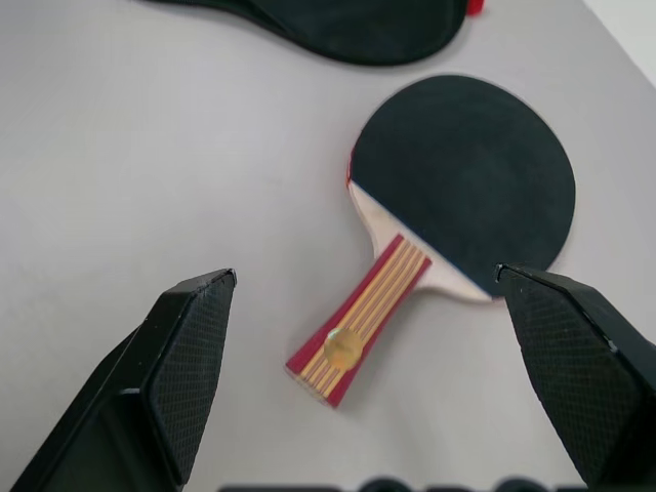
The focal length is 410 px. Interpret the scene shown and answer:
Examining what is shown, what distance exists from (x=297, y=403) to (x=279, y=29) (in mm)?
240

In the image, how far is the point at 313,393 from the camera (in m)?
0.204

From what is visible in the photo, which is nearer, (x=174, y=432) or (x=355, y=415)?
(x=174, y=432)

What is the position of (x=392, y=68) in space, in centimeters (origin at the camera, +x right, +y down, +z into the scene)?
(5.1, -13.0, 29.5)

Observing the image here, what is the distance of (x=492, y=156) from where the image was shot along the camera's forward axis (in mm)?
281

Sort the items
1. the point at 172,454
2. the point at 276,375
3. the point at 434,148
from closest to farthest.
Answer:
the point at 172,454 < the point at 276,375 < the point at 434,148

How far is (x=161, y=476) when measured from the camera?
0.069 meters

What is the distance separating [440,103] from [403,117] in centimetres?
3.4

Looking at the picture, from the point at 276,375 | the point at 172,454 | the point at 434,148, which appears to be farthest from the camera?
the point at 434,148

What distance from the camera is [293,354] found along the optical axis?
216 millimetres

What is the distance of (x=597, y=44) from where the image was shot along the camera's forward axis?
37.1 cm

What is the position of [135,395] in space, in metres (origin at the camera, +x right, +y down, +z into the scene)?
(-0.027, 0.022, 0.059)

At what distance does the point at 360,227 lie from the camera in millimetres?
251

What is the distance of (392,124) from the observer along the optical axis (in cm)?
26.8

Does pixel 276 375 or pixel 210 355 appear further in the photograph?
pixel 276 375

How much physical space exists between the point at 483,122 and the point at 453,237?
97 mm

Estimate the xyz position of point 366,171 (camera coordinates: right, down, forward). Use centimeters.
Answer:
(2.7, -4.6, 25.2)

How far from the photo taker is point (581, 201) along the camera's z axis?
0.978ft

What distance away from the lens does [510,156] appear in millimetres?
286

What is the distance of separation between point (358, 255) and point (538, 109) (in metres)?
0.202

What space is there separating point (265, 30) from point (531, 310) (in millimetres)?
267

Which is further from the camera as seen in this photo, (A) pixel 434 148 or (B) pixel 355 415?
(A) pixel 434 148

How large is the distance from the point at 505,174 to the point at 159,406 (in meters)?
0.275
